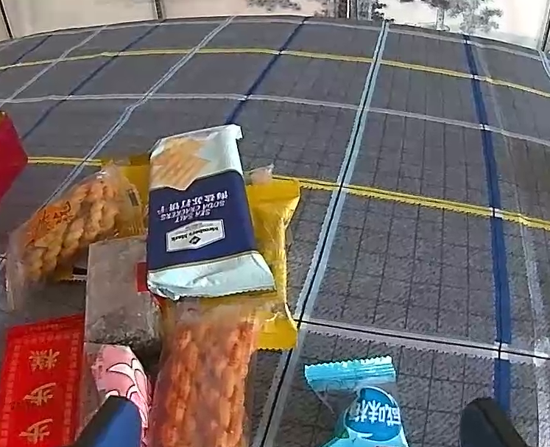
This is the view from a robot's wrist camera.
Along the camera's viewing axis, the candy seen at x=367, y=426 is 16 centimeters out.
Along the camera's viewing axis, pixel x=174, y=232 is 22 centimeters out.
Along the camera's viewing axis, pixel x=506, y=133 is 34 centimeters out.
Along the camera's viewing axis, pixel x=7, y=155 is 33 centimeters out.
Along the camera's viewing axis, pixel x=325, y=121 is 36 centimeters out.
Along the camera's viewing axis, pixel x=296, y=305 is 23 centimeters out.
